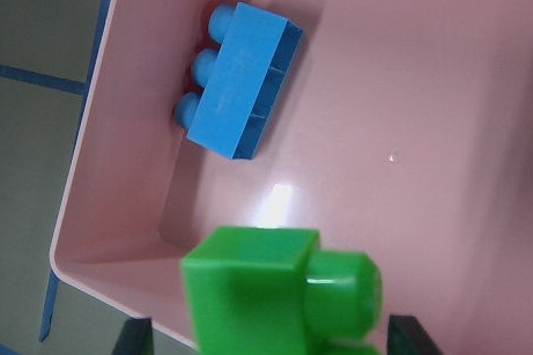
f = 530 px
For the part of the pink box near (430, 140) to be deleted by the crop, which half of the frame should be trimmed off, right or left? Right.
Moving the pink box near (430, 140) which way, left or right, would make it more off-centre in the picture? Right.
